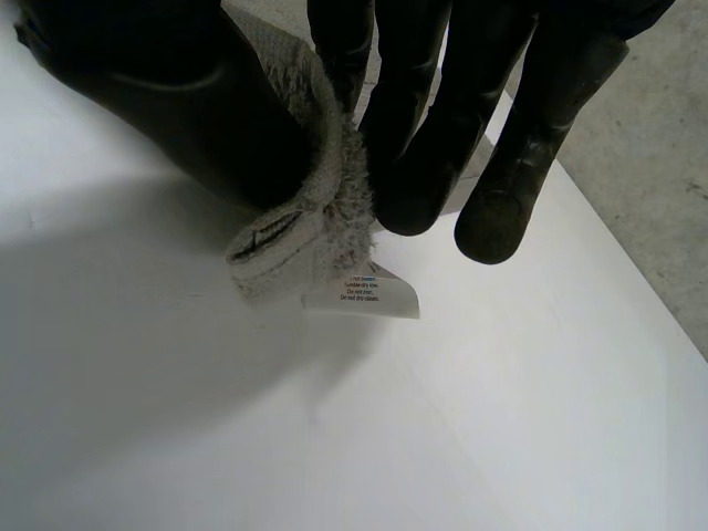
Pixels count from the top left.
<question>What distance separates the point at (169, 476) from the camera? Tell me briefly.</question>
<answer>It's roughly 0.134 m from the lens.</answer>
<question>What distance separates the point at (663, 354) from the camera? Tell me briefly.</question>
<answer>It's roughly 0.465 m from the lens.</answer>
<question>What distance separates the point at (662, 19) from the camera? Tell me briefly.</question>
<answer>It's roughly 0.522 m from the lens.</answer>
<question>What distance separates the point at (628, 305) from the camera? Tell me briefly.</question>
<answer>It's roughly 0.477 m from the lens.</answer>
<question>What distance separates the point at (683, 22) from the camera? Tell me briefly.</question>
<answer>It's roughly 0.512 m from the lens.</answer>
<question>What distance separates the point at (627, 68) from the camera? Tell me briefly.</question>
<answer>It's roughly 0.553 m from the lens.</answer>
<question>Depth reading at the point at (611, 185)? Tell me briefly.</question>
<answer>It's roughly 0.600 m from the lens.</answer>
